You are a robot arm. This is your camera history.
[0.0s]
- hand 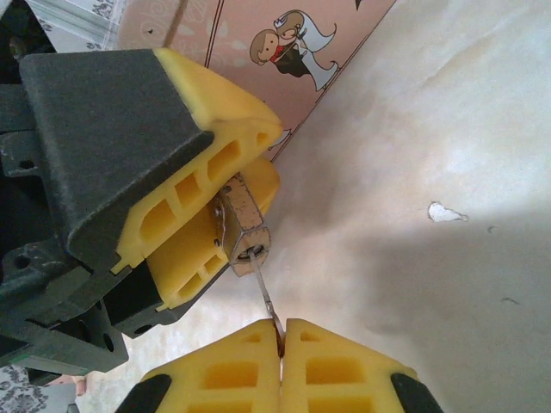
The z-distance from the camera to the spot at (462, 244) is 3.6in.
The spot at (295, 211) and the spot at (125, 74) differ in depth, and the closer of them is the spot at (125, 74).
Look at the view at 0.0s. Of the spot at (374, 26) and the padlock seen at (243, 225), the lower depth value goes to the padlock seen at (243, 225).
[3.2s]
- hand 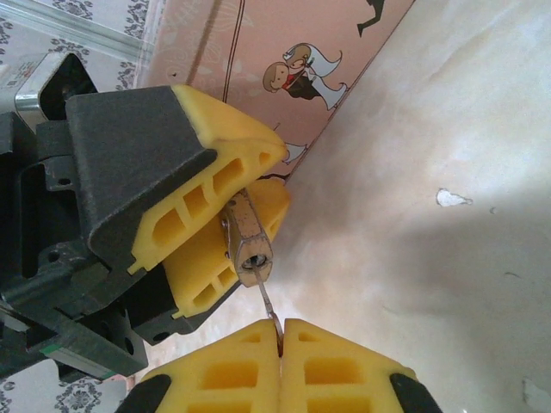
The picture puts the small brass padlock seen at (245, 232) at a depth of 4.0in.
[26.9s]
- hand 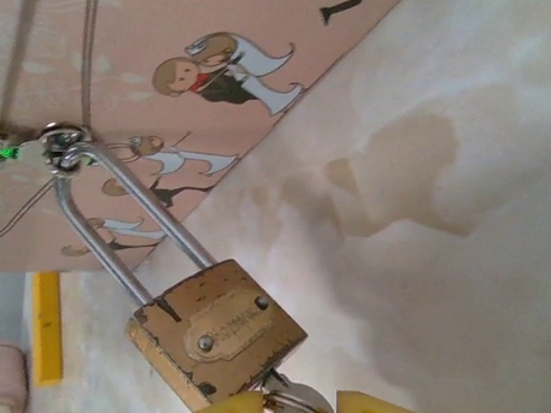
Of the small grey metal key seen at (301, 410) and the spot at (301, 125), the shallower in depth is the small grey metal key seen at (301, 410).
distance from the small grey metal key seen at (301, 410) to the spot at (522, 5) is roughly 3.4in
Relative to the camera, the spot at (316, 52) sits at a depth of 4.7in.
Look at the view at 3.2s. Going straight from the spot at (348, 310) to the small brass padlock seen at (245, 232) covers 2.4in.
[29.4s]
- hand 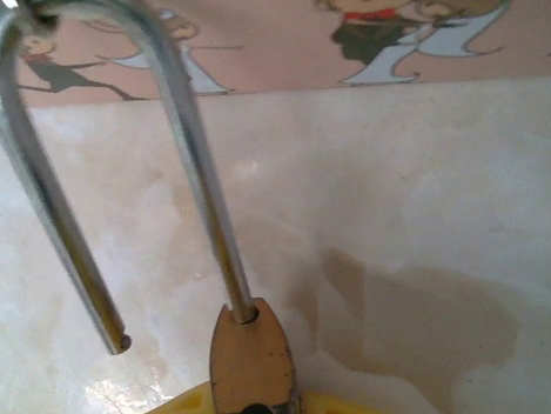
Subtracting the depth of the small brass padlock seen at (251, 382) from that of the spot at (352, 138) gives 0.9in.
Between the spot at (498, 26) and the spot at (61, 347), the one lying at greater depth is the spot at (61, 347).
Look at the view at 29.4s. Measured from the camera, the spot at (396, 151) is 3.8in away.
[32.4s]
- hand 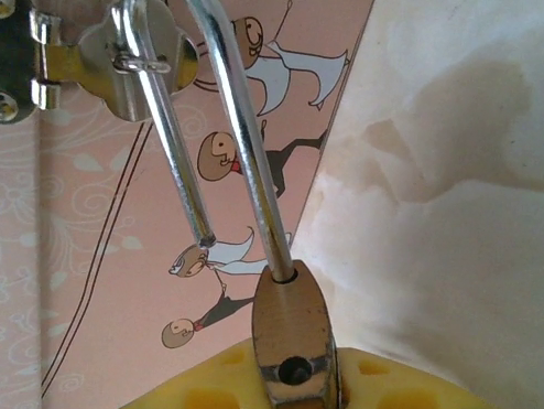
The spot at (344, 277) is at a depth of 4.8in.
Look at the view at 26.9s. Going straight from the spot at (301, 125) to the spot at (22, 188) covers 3.4in.
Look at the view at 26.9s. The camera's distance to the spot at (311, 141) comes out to 5.2in.
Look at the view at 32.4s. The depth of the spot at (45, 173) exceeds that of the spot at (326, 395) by 0.9in.
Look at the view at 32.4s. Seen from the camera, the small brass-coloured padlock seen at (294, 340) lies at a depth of 3.1in.
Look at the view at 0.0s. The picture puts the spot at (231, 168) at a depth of 3.7in.
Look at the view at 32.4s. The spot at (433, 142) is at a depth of 3.7in.
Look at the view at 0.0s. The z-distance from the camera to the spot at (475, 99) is 3.8in.
